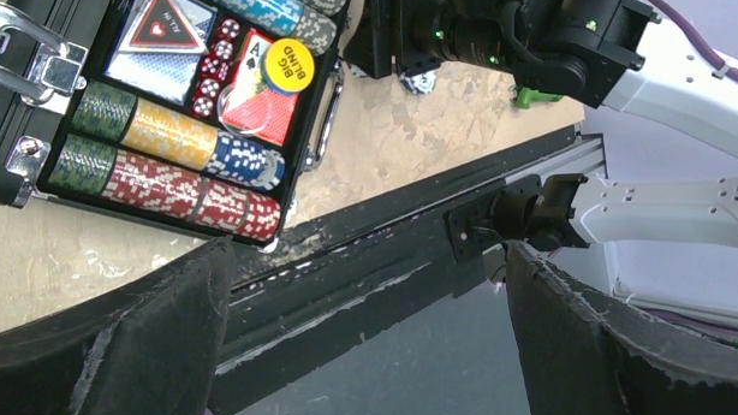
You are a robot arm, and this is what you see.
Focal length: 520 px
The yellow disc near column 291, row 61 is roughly 5 centimeters across.
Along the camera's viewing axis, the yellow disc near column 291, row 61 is 49 centimeters out.
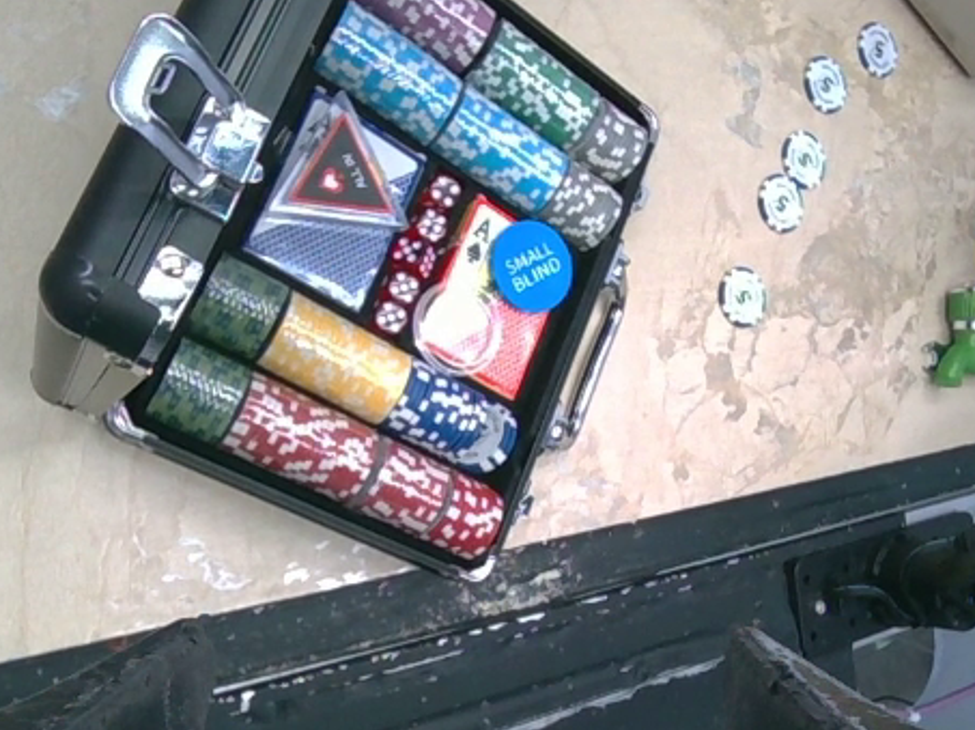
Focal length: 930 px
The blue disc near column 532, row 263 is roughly 5 centimeters across.
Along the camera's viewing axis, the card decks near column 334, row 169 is 44 centimeters out.
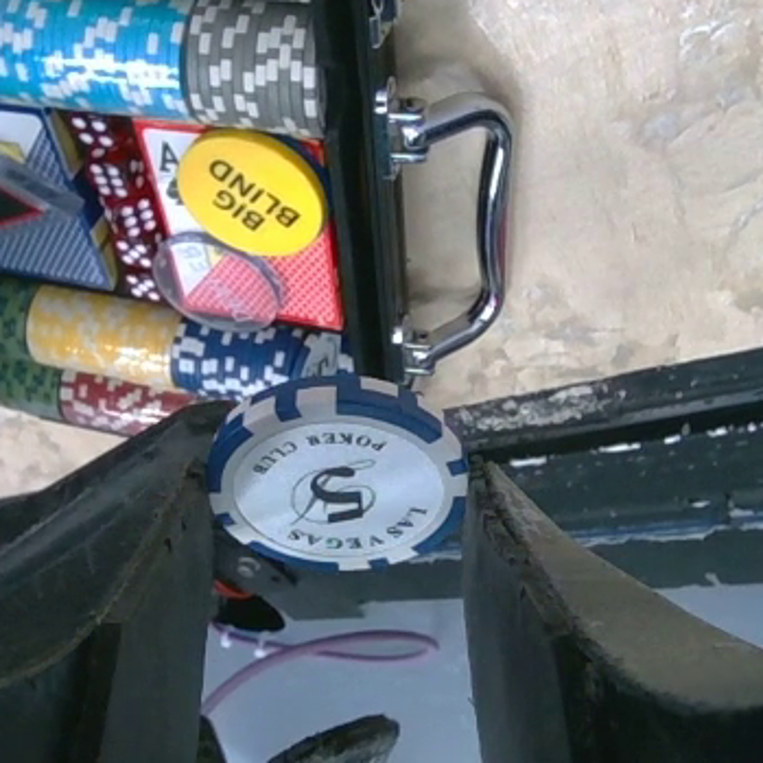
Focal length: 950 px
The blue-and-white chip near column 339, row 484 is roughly 4 centimeters across.
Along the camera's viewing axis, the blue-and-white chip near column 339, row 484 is 14 centimeters out.
